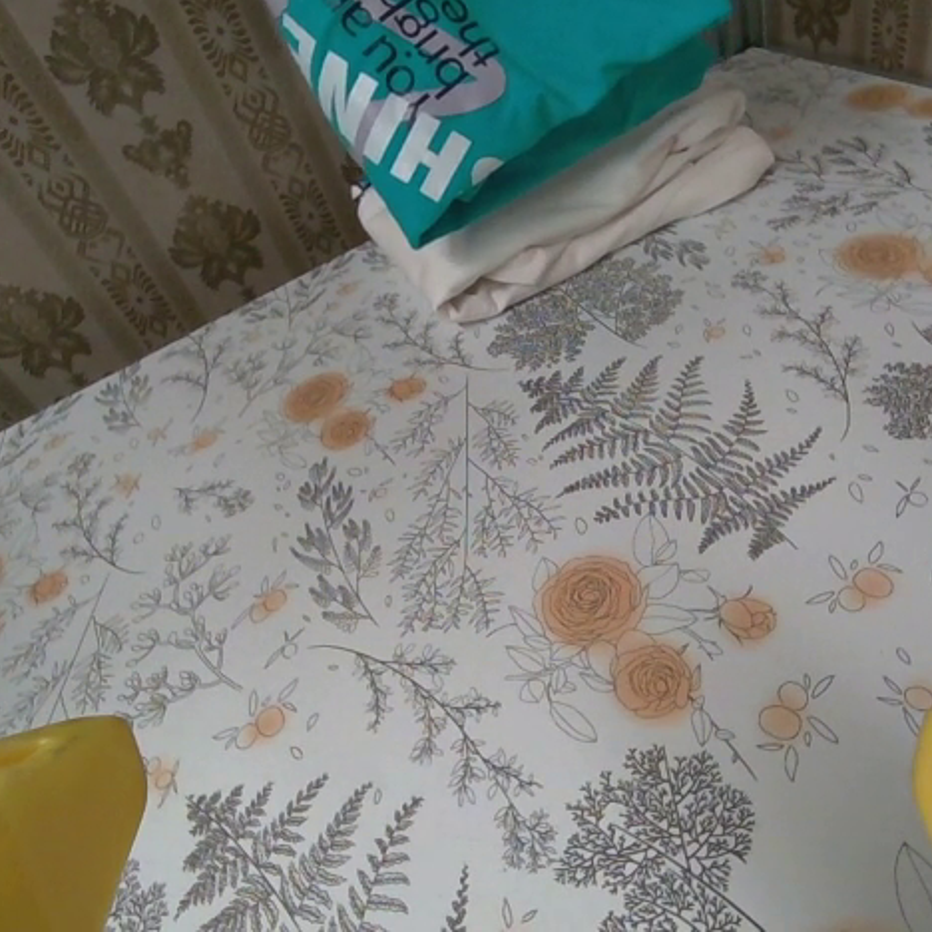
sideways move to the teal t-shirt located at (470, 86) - Left by 2.1 centimeters.
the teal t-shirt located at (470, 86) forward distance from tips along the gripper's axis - 32.2 centimeters.
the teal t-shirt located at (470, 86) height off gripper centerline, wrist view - Up by 7.4 centimeters.
